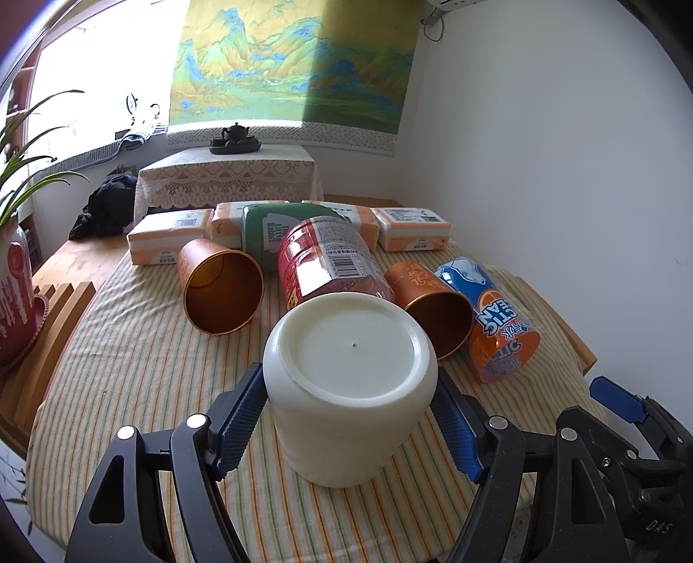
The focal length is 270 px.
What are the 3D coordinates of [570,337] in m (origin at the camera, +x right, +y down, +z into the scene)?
(0.370, 0.070, 0.324)

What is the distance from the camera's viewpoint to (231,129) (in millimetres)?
969

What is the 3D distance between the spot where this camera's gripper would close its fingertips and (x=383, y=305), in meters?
0.04

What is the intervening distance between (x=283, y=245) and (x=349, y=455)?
18.6 centimetres

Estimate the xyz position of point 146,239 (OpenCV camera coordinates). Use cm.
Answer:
(-24.8, -6.9, 25.4)

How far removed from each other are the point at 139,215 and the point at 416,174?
157.5 cm

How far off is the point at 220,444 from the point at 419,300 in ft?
0.54

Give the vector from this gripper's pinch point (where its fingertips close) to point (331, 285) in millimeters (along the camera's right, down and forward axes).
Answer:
(-10, -41, 44)

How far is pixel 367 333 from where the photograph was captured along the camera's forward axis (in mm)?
105

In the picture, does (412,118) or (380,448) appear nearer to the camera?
(380,448)

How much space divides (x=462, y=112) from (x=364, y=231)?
1.25 metres

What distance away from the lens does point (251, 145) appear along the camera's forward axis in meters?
1.02

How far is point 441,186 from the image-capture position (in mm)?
1336

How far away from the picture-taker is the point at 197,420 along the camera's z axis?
7.3 cm

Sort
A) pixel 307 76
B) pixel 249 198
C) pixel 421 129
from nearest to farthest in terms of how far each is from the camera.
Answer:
pixel 249 198, pixel 307 76, pixel 421 129

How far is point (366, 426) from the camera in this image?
7.8 centimetres

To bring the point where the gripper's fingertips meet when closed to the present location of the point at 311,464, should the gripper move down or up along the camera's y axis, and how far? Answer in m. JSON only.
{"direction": "down", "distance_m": 0.047}

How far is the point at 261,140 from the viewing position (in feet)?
4.60

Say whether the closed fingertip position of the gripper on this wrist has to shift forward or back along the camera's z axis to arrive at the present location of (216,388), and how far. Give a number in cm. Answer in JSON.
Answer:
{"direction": "forward", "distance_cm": 4.1}

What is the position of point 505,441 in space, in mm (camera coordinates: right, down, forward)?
(50, 46, 64)

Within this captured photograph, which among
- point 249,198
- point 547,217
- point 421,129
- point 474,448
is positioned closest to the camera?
point 474,448

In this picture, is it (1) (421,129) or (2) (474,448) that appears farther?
(1) (421,129)

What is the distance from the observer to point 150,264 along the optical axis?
0.27 meters

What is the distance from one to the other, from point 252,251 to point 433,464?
0.25 m

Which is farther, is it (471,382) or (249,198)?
(249,198)

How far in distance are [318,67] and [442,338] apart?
1.74 metres

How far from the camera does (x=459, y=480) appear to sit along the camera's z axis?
139mm
